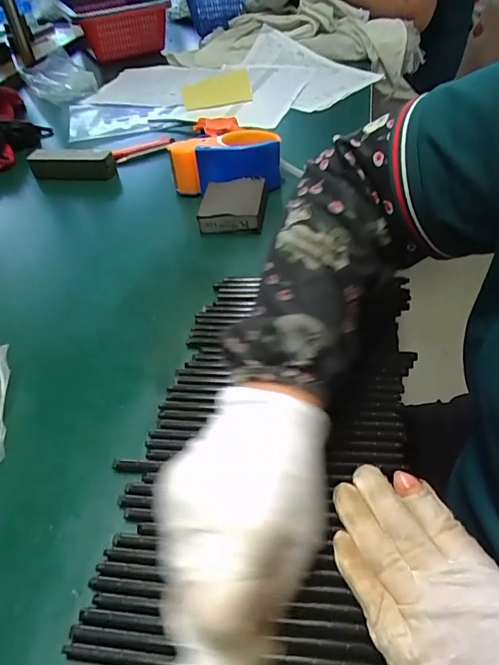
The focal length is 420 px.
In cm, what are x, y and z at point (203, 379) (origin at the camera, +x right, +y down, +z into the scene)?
(-3.6, 3.7, 33.5)

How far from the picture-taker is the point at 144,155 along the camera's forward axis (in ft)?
2.143

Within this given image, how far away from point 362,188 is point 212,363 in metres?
0.173

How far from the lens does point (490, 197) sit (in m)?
0.218

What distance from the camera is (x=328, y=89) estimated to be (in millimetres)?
804

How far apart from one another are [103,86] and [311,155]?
49.1 centimetres

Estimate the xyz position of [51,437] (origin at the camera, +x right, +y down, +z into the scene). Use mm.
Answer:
(-147, 78, 315)

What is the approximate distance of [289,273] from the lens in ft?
0.857

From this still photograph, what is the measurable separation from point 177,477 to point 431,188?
8.42 inches

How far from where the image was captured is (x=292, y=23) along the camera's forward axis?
0.954m

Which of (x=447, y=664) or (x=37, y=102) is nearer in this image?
(x=447, y=664)

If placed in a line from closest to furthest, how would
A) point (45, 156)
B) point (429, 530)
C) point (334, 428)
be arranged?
point (429, 530), point (334, 428), point (45, 156)

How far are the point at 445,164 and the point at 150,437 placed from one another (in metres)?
0.254

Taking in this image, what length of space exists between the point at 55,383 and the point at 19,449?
6.1cm

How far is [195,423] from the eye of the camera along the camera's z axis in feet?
1.008

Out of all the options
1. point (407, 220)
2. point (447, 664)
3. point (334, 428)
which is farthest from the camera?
point (334, 428)

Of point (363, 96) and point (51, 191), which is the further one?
point (363, 96)

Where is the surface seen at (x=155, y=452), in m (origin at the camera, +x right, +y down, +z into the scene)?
(-0.066, 0.084, 0.295)

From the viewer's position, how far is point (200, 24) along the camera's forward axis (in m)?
1.175

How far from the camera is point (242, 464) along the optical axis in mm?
215

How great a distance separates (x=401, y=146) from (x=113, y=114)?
2.449 feet

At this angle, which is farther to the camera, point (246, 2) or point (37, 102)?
point (246, 2)

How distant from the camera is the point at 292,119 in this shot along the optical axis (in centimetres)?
73.5
